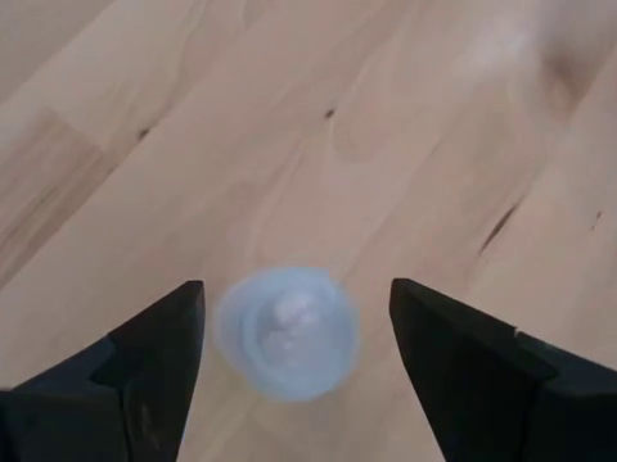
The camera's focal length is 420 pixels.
How far must the jaws travel forward to reach the level of the small white bottle? Tell me briefly.

About 3.5 centimetres along the axis.

Estimate the left/right move needed to align the gripper with the small white bottle. Tell me briefly.

Roughly 0.4 centimetres left.

What up/down adjustment of the end effector, in its own frame, centers it on the small white bottle? Tell me briefly.

Offset is 3.6 centimetres down.

